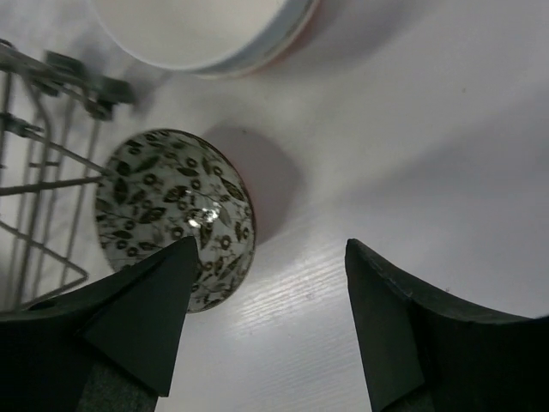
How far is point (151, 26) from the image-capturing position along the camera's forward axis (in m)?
0.18

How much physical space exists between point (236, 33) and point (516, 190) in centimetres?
19.9

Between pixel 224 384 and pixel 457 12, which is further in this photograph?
pixel 224 384

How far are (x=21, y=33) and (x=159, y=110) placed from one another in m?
0.15

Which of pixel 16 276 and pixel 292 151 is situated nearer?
pixel 292 151

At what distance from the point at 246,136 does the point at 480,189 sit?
0.16 m

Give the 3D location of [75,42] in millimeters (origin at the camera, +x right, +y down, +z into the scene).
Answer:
(-170, -133, 274)

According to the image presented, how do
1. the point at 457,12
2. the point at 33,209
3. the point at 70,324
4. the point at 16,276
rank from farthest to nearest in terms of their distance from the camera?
the point at 16,276 > the point at 33,209 > the point at 457,12 > the point at 70,324

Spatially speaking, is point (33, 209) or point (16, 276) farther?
point (16, 276)

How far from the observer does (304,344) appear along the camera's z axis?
0.26 m

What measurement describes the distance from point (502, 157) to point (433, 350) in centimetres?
18.3

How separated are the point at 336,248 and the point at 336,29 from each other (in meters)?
0.15

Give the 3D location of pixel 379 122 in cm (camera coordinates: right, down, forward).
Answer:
(6.3, -5.3, 21.8)

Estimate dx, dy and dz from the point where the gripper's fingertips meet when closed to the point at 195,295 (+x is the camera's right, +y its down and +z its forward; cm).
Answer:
(-5.2, 4.2, 7.5)

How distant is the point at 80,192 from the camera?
29.6 centimetres

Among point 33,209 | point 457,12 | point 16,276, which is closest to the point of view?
point 457,12

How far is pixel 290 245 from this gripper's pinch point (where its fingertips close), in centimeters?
10.2

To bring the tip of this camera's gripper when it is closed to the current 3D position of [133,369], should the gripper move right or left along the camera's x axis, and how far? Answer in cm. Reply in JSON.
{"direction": "left", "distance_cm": 3.3}

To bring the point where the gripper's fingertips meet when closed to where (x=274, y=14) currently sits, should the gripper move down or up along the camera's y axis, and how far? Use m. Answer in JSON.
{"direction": "up", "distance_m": 0.094}

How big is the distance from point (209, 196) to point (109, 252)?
0.08 meters

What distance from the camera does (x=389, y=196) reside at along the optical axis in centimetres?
22.4

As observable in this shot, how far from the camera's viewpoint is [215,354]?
0.29m

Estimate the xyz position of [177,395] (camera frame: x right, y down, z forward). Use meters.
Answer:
(-0.096, 0.176, 0.307)

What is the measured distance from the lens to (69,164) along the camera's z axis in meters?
0.29

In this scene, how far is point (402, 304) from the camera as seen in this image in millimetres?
78

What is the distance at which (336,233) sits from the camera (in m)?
0.24

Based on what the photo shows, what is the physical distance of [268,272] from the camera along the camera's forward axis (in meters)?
0.26
